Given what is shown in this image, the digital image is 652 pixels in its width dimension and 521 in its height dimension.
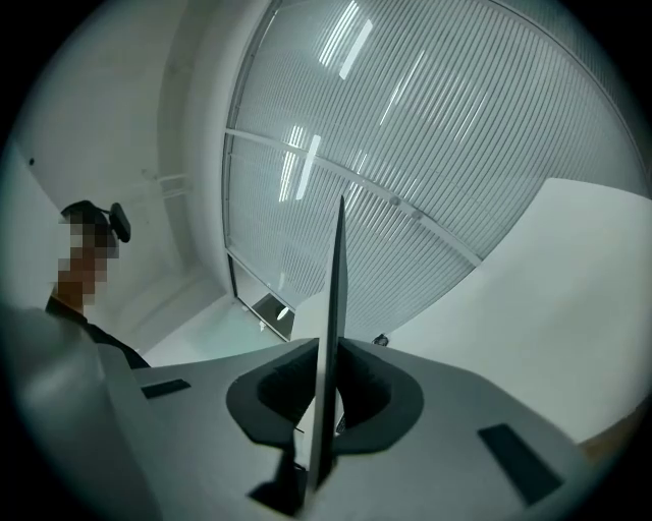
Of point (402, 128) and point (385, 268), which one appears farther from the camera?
point (385, 268)

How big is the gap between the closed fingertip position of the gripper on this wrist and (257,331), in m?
2.535

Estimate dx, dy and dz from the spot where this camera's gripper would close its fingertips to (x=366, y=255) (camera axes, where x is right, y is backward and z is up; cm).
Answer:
(22.2, -71.8, 7.2)

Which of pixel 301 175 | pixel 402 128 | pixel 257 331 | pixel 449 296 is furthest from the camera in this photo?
pixel 257 331

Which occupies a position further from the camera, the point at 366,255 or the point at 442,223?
the point at 366,255

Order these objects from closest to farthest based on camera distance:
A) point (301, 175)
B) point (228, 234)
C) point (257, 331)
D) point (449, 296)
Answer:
point (449, 296) < point (301, 175) < point (228, 234) < point (257, 331)

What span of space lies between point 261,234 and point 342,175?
888 mm

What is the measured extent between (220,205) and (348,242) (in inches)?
54.28

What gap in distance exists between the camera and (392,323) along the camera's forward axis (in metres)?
0.909

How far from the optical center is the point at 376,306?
0.918 m

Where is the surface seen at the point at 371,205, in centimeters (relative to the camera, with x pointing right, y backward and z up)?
(21.7, -71.1, 26.5)

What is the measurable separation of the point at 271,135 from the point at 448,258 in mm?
1242

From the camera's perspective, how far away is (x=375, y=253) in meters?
0.792

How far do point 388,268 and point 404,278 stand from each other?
0.102m

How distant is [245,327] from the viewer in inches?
83.85

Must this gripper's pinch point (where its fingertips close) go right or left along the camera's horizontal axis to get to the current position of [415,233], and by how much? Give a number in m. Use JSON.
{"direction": "right", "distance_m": 0.416}

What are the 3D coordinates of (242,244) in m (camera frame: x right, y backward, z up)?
(-0.896, -1.522, 0.156)

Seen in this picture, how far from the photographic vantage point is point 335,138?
66.0 cm

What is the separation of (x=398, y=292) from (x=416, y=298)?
0.332 feet

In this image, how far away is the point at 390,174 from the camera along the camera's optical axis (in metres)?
0.617

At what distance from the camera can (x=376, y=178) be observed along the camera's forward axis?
0.652 m

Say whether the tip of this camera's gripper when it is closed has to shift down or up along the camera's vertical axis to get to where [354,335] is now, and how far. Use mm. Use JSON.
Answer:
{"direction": "down", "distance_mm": 554}

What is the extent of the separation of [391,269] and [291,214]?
725 mm

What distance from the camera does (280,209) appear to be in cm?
104.6

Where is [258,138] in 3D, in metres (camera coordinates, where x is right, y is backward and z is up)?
(-0.465, -0.834, 0.818)

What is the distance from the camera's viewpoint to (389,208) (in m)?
0.671
